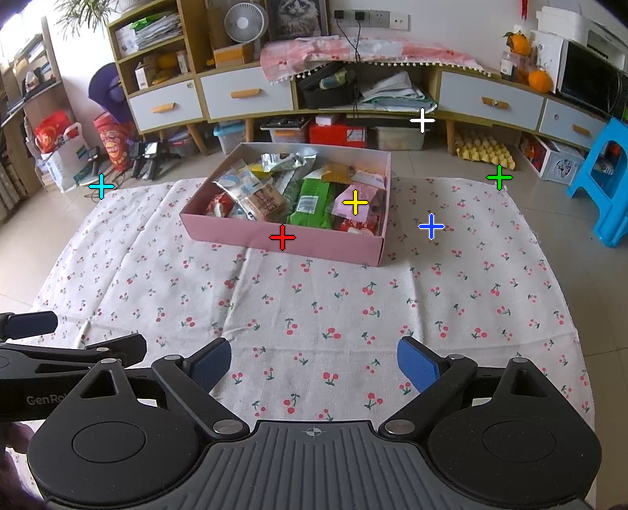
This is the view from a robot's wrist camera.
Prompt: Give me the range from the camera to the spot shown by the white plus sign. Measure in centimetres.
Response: The spot shown by the white plus sign sits about 97.0 cm away.

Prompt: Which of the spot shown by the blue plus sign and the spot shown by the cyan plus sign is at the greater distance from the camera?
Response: the spot shown by the cyan plus sign

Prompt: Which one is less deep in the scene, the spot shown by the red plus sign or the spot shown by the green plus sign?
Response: The spot shown by the red plus sign is the nearer one.

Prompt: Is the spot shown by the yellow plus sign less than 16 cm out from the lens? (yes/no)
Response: No

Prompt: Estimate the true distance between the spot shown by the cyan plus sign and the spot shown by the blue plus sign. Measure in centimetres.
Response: It comes to 158.8 cm.

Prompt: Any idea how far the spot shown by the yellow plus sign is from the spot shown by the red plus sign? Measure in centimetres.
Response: roughly 8.9 cm

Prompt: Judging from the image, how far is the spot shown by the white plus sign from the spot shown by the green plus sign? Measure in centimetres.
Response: Around 38.9 cm.

